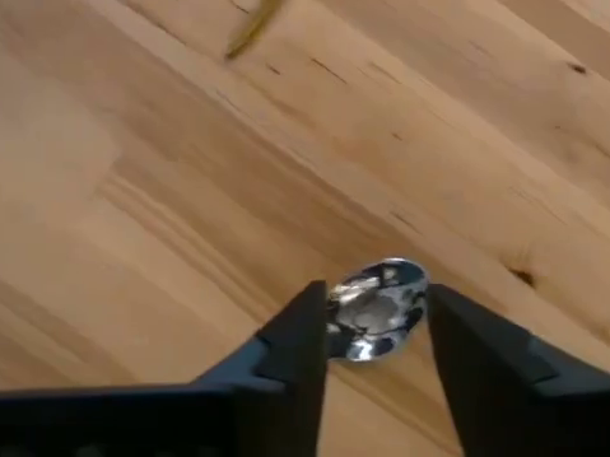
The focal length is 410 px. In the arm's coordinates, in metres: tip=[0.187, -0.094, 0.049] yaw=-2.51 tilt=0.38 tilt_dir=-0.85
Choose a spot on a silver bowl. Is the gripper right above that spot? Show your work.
Silver bowl: pixel (377, 316)
Where the gripper would land: (381, 278)
Gap right in the image ≈ -0.001 m
Gap up in the image ≈ -0.015 m
Image right, in the arm's axes = (cos(yaw), sin(yaw)) = (cos(-2.51), sin(-2.51)) = (-0.807, -0.590)
Image up, in the arm's axes = (-sin(yaw), cos(yaw)) = (0.590, -0.807)
Move = gap right * image right + gap up * image up = -0.001 * (-0.807, -0.590) + (-0.015) * (0.590, -0.807) = (-0.008, 0.013) m
New position = tip + move = (0.187, -0.094) + (-0.008, 0.013) = (0.179, -0.081) m
Length of the move = sqrt((-0.008)^2 + 0.013^2) = 0.015 m
Lined up (within 0.02 m)? 0.015 < 0.02, so yes
